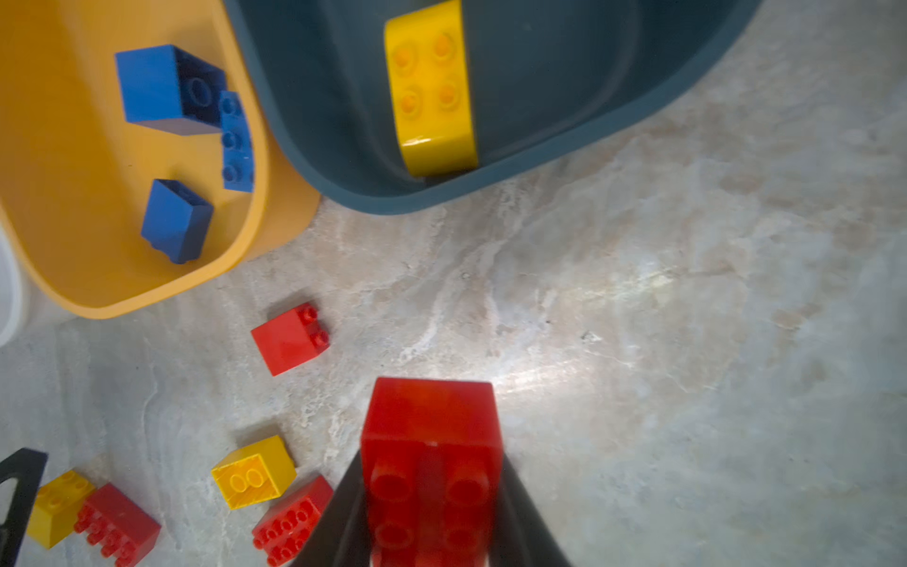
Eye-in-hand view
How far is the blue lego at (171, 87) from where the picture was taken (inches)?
6.3 in
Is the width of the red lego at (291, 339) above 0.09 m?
no
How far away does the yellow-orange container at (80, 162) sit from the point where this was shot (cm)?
19.5 cm
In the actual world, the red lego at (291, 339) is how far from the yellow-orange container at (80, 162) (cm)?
16.4 cm
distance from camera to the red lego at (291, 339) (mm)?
198 mm
